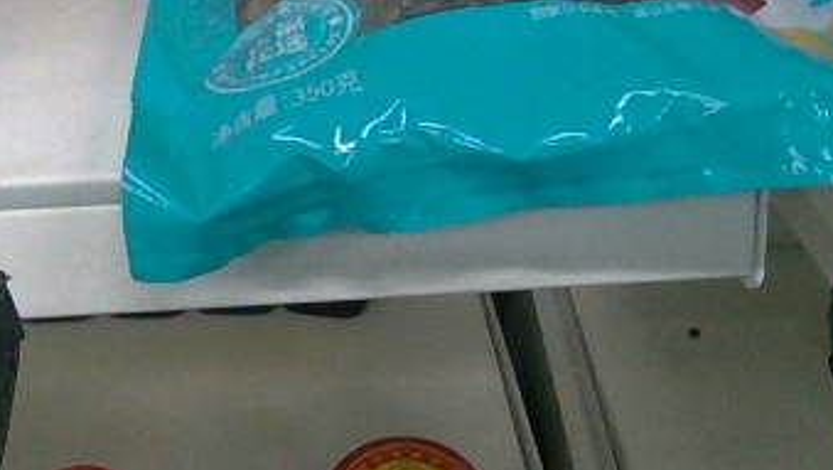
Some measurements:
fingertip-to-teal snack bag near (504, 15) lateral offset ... Right: 3.5 cm
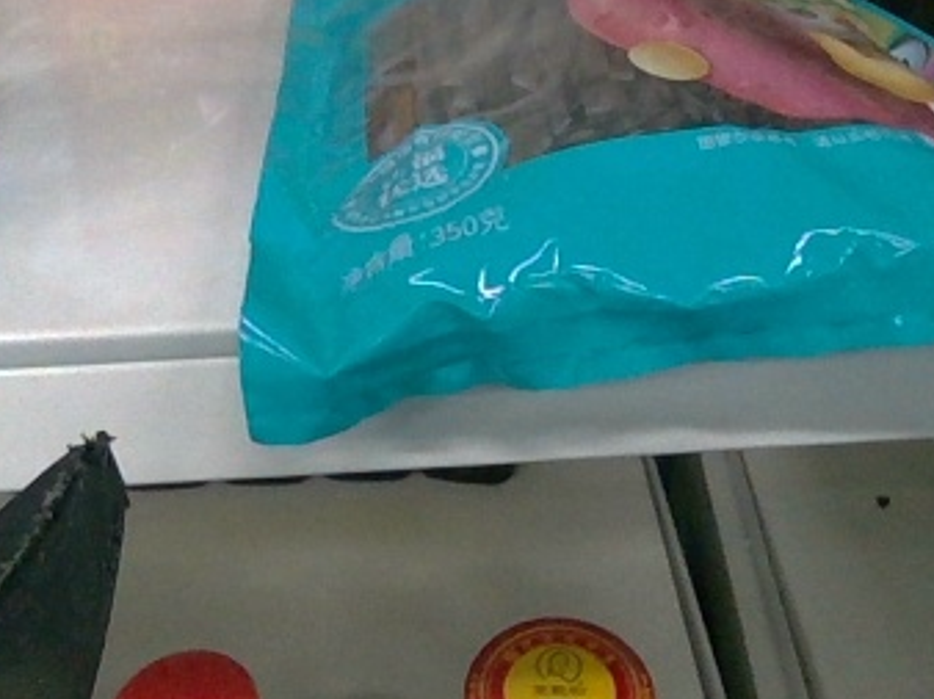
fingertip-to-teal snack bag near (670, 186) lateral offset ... Right: 3.4 cm
